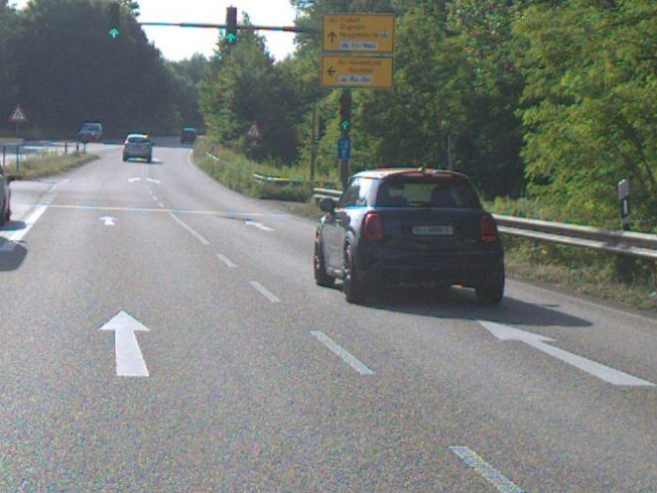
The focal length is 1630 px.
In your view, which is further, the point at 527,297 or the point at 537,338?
the point at 527,297

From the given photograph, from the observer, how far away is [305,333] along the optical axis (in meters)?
14.7

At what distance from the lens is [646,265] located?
21.2m

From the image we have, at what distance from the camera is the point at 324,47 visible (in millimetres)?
51765

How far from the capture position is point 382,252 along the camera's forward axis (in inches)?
677

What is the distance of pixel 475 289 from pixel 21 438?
898 cm

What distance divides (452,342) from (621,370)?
2040 millimetres

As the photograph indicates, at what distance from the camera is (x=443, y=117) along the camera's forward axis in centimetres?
7473

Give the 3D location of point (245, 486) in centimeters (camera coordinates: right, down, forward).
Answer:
(-40, 109, 782)

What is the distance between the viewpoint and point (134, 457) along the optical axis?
854cm

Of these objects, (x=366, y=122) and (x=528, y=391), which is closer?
(x=528, y=391)

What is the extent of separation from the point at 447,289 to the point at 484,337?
2.28 m

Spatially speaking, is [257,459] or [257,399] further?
[257,399]

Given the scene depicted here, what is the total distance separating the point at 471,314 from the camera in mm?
17207

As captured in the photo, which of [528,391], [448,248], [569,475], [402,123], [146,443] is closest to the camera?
[569,475]

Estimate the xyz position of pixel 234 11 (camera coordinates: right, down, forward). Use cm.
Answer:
(-299, -711, 5142)

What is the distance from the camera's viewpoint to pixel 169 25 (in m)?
51.4

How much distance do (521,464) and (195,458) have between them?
170 centimetres

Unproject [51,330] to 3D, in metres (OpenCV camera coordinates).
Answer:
(-2.49, 0.72, 14.58)

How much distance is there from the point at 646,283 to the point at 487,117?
52.5 m

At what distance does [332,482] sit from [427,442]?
1.30 m

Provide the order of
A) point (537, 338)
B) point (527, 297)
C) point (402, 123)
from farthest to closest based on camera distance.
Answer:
1. point (402, 123)
2. point (527, 297)
3. point (537, 338)

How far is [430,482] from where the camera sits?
26.8 feet
